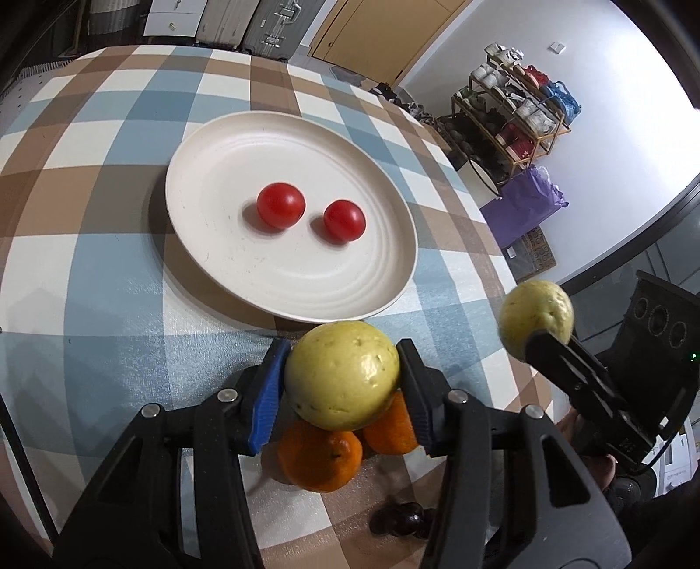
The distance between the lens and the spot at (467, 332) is 24.6 centimetres.
